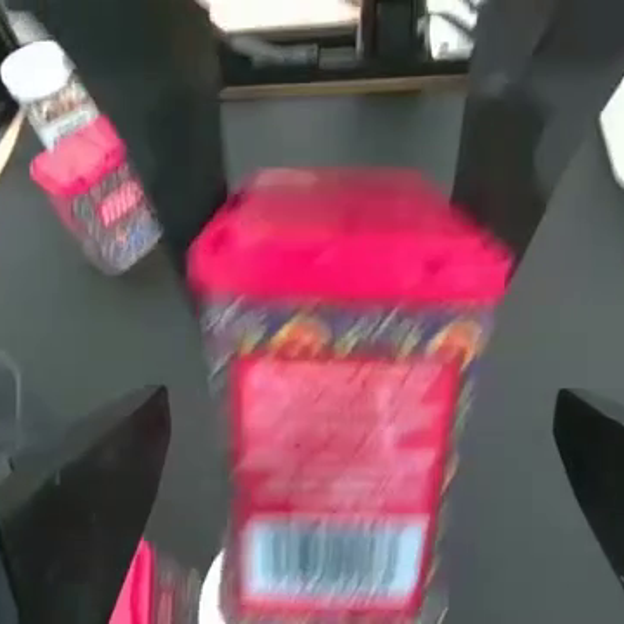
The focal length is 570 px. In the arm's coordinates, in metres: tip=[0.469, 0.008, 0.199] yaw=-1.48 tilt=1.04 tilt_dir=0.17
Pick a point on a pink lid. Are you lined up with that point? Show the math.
Pink lid: pixel (323, 234)
Spot straight below the gripper: (365, 409)
Offset right in the image ≈ -0.003 m
Offset up in the image ≈ 0.006 m
Image right, in the arm's axes = (cos(yaw), sin(yaw)) = (cos(-1.48), sin(-1.48)) = (0.091, -0.996)
Image up, in the arm's axes = (-sin(yaw), cos(yaw)) = (0.996, 0.091)
Move = offset right × image right + offset up × image up = -0.003 × (0.091, -0.996) + 0.006 × (0.996, 0.091) = (0.006, 0.004) m
Target = tip + move = (0.469, 0.008) + (0.006, 0.004) = (0.475, 0.012) m
Distance to move = √(0.006² + 0.004²) = 0.007 m
Lined up (within 0.02 m)? 0.007 < 0.02, so yes
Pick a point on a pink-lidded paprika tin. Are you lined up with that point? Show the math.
Pink-lidded paprika tin: pixel (89, 181)
Spot straight below the gripper: (365, 409)
Offset right in the image ≈ -0.163 m
Offset up in the image ≈ 0.225 m
Image right, in the arm's axes = (cos(yaw), sin(yaw)) = (cos(-1.48), sin(-1.48)) = (0.091, -0.996)
Image up, in the arm's axes = (-sin(yaw), cos(yaw)) = (0.996, 0.091)
Move = offset right × image right + offset up × image up = -0.163 × (0.091, -0.996) + 0.225 × (0.996, 0.091) = (0.209, 0.183) m
Target = tip + move = (0.469, 0.008) + (0.209, 0.183) = (0.678, 0.191) m
Distance to move = √(0.209² + 0.183²) = 0.278 m
Lined up (within 0.02 m)? 0.278 ≥ 0.02, so no
